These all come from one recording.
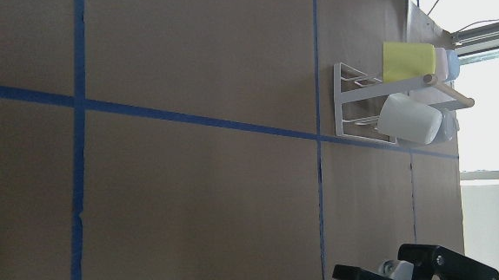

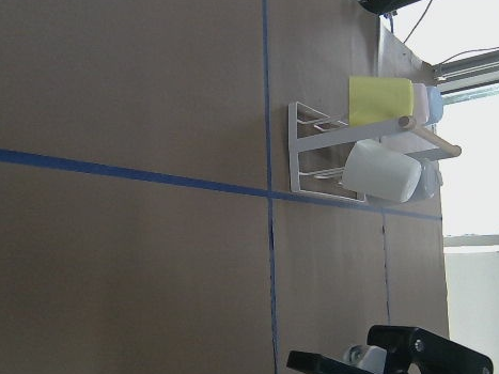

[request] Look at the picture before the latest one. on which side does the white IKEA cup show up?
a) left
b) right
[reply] b) right
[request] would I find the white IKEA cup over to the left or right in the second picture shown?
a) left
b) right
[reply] b) right
